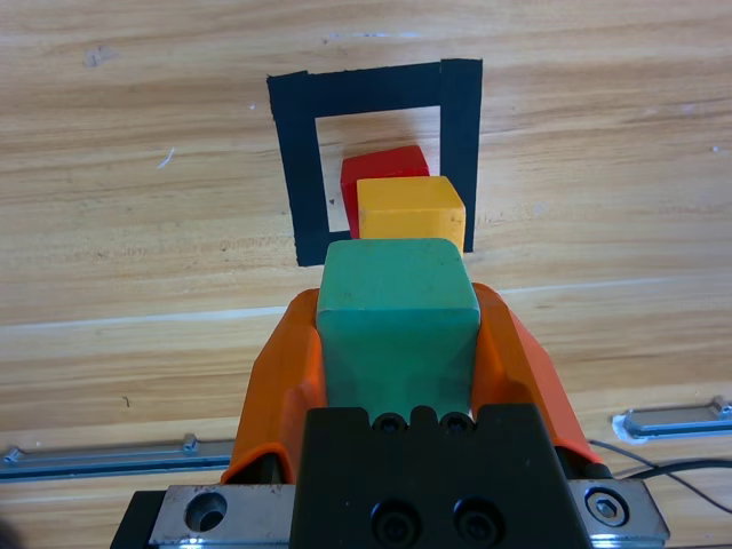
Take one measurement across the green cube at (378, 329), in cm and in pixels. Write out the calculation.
Real size ≈ 4.0 cm
Edges: (318, 329), (477, 329)
Size in the image = 477 − 318 = 159 px
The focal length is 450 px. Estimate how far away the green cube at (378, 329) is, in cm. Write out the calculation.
Depth = focal length × real size ÷ size in the image = 450 × 4.0 ÷ 159 = 11.3 cm
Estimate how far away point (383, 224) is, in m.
0.160
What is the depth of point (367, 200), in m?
0.166
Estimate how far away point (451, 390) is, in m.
0.123
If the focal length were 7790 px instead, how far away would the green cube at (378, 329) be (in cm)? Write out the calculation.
Depth = focal length × real size ÷ size in the image = 7790 × 4.0 ÷ 159 = 196.0 cm
